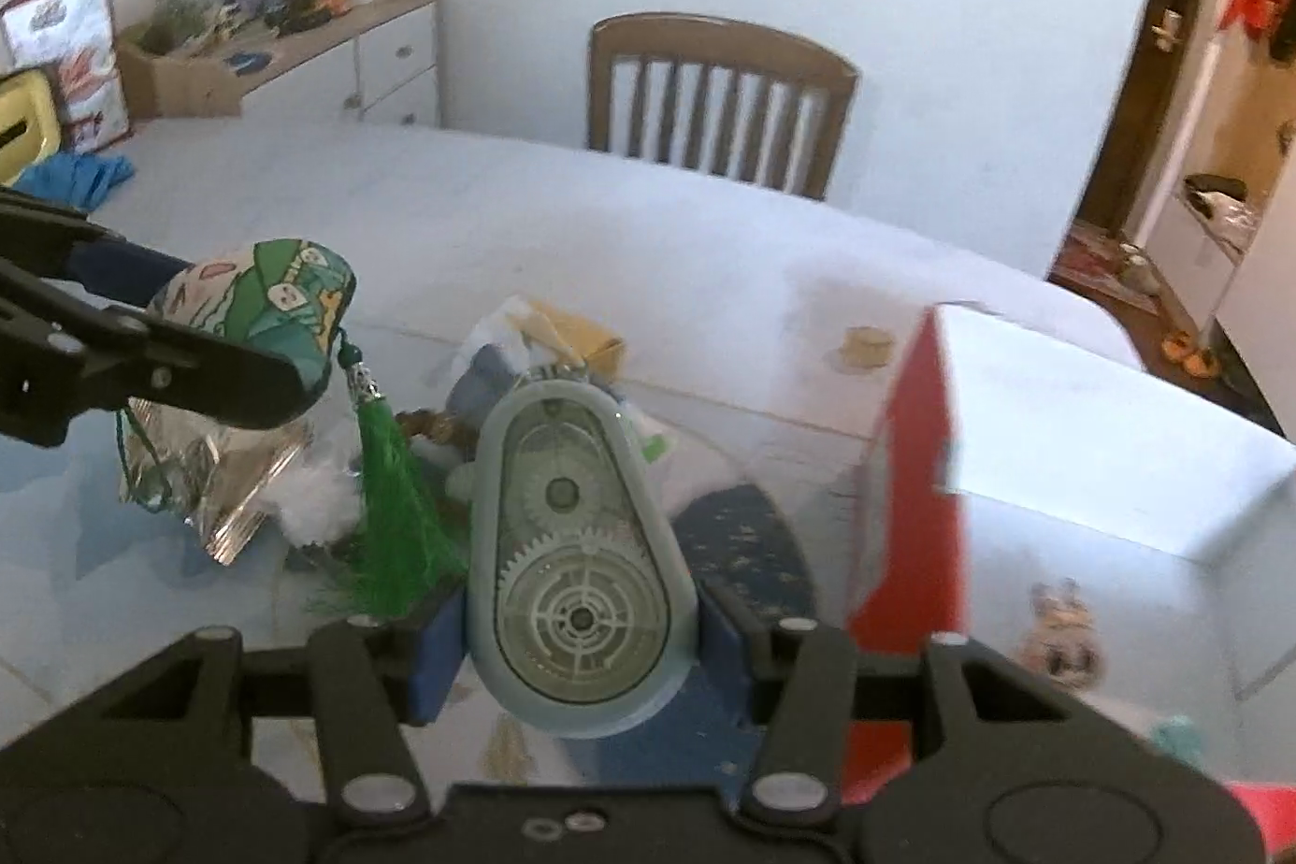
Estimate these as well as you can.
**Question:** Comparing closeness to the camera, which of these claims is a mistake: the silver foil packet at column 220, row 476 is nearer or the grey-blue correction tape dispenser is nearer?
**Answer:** the silver foil packet is nearer

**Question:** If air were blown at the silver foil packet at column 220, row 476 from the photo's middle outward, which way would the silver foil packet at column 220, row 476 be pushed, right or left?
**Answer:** left

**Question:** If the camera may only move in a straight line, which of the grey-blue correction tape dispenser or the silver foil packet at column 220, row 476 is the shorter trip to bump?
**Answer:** the grey-blue correction tape dispenser

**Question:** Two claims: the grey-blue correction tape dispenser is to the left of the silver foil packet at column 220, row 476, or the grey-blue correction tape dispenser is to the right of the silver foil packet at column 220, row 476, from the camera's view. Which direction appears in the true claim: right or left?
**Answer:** right

